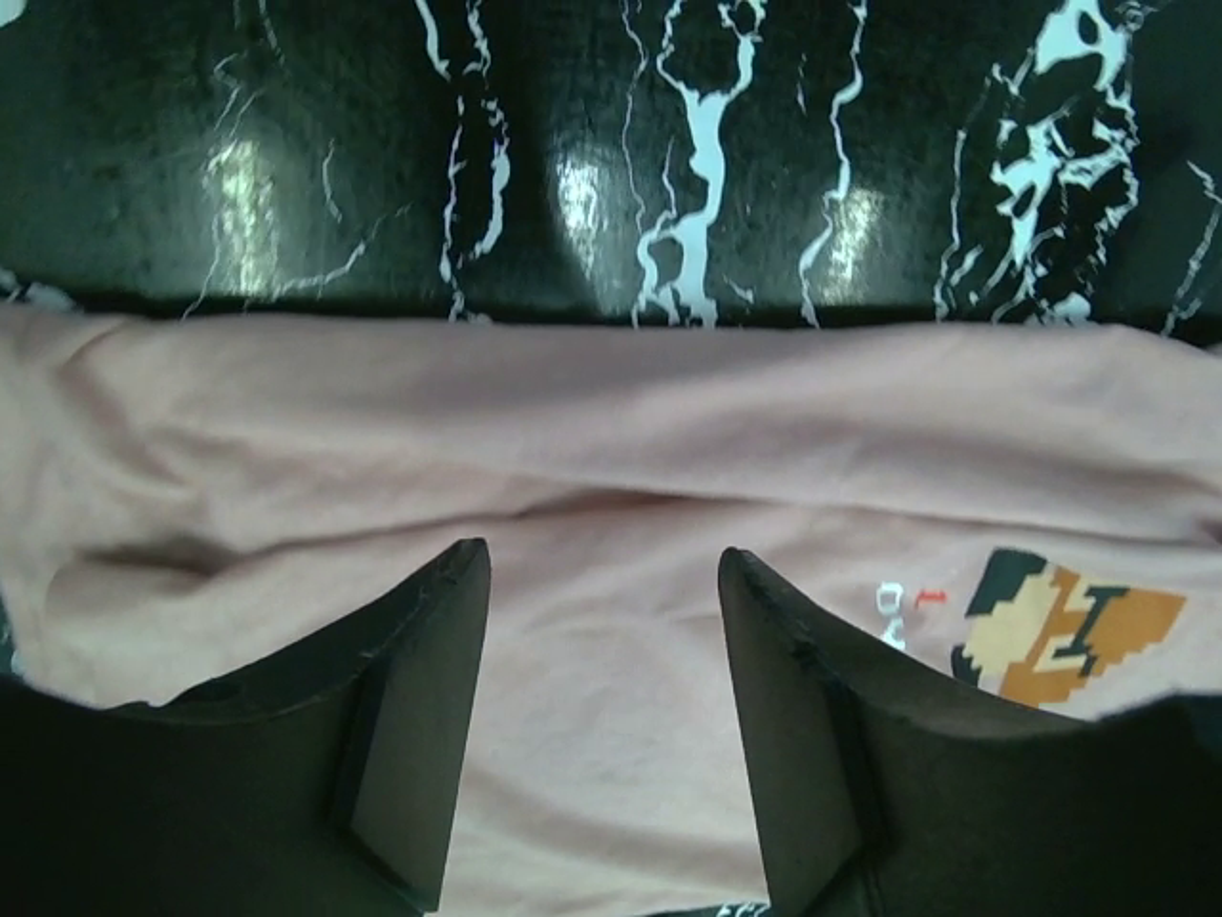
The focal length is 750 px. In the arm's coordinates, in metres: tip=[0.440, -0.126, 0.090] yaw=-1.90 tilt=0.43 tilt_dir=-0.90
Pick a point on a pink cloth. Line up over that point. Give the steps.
Pink cloth: pixel (214, 476)
Spot straight below the gripper: (561, 452)
Gap right in the image ≈ -0.086 m
Gap up in the image ≈ -0.005 m
Image right, in the arm's axes = (cos(yaw), sin(yaw)) = (cos(-1.90), sin(-1.90)) = (-0.323, -0.946)
Image up, in the arm's axes = (-sin(yaw), cos(yaw)) = (0.946, -0.323)
Move = gap right × image right + gap up × image up = -0.086 × (-0.323, -0.946) + (-0.005) × (0.946, -0.323) = (0.023, 0.083) m
Target = tip + move = (0.440, -0.126) + (0.023, 0.083) = (0.463, -0.043) m
Length of the move = √(0.023² + 0.083²) = 0.086 m
Lined up before the move (within 0.02 m)? 0.086 ≥ 0.02, so no
